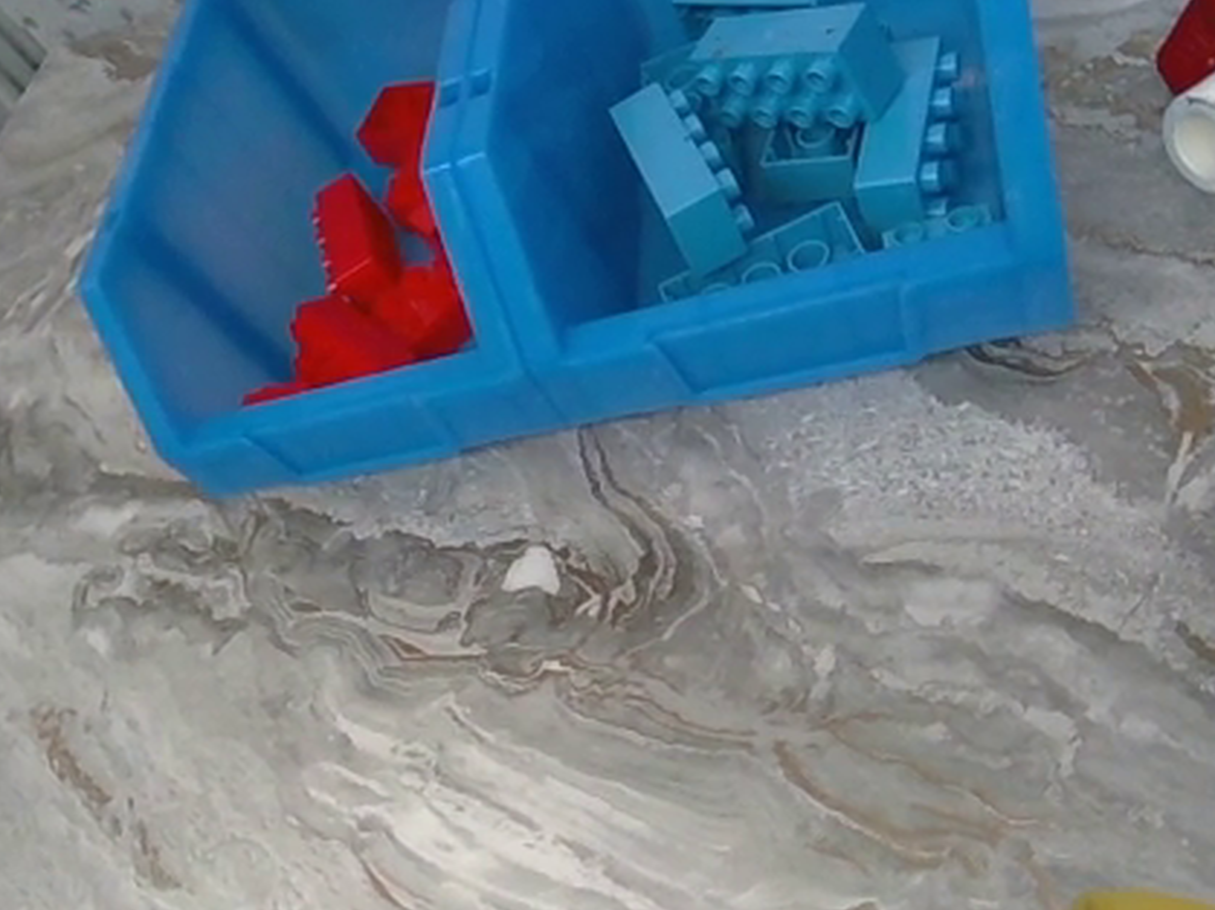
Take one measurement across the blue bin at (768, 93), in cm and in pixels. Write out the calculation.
Physical size ≈ 16.1 cm
Edge pixels: (431, 143), (1034, 55)
Apparent size = sqrt((1034 - 431)^2 + (143 - 55)^2) = 609 px
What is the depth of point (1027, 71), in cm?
26.8
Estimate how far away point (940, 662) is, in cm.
30.4
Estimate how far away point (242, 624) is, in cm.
43.7
